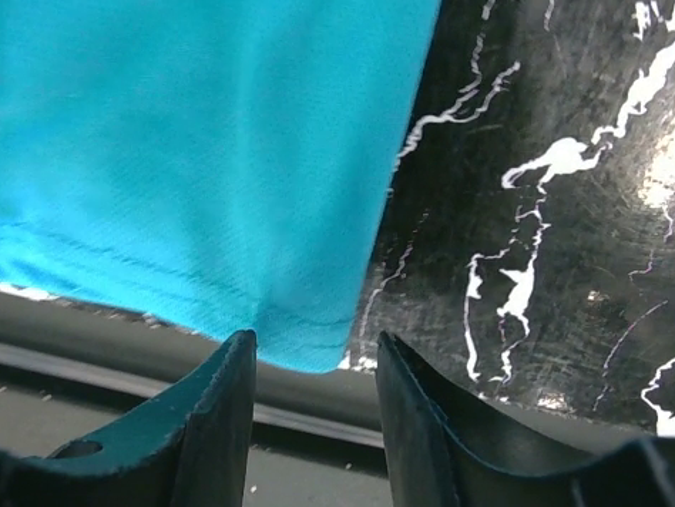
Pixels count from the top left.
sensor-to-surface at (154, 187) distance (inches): 5.6
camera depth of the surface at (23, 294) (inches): 7.1
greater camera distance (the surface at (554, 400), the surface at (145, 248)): surface at (554, 400)
